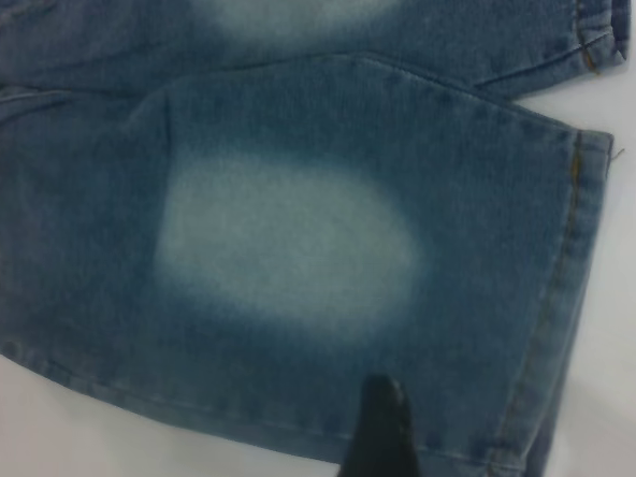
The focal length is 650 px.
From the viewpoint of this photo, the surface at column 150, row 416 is 39.4 centimeters away.
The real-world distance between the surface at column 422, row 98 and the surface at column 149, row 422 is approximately 25.0 centimeters.
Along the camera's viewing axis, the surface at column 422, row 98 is 35.7 centimeters out.
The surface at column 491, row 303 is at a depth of 32.8 centimeters.
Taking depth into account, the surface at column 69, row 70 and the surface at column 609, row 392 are 40.3 centimeters apart.
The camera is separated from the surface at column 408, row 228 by 34.9 centimeters.
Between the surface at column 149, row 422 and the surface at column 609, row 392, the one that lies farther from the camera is the surface at column 149, row 422.
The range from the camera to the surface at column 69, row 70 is 47.2 centimeters.
